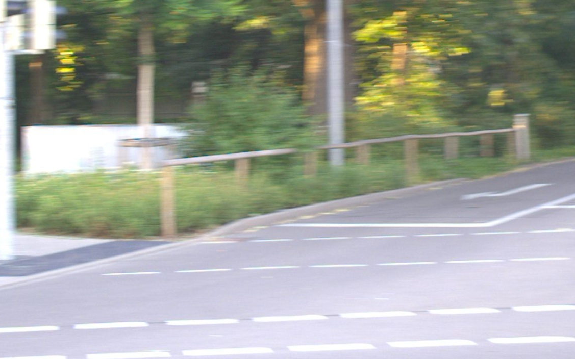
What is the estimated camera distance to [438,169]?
1275 inches

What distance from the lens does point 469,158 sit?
36620 millimetres

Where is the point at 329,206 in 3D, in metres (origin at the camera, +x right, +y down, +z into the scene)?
(0.64, 0.41, 26.34)

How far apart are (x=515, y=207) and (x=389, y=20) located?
15316 millimetres

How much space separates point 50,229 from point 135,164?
4.74 m

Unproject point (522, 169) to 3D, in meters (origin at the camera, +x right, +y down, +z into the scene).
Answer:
(5.00, -0.21, 37.29)

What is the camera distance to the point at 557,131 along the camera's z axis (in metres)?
47.3

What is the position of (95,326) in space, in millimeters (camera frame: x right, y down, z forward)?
(-1556, 1178, 14186)

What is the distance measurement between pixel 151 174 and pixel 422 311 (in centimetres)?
1342

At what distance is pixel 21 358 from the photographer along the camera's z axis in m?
12.3

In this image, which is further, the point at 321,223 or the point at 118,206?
the point at 321,223

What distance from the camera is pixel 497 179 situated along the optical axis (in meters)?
34.8

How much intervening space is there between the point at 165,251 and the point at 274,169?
4994 mm

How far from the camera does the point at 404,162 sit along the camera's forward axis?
101 feet

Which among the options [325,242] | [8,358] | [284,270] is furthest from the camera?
[325,242]

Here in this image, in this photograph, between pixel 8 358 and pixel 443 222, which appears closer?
pixel 8 358

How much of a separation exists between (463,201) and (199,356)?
56.0 ft

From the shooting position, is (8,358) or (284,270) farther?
(284,270)

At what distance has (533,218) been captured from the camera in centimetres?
2463

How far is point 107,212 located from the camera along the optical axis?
22.0m

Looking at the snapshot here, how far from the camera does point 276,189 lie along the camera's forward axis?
24152mm

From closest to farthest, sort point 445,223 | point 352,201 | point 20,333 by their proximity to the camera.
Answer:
1. point 20,333
2. point 445,223
3. point 352,201

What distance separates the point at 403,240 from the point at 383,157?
899cm
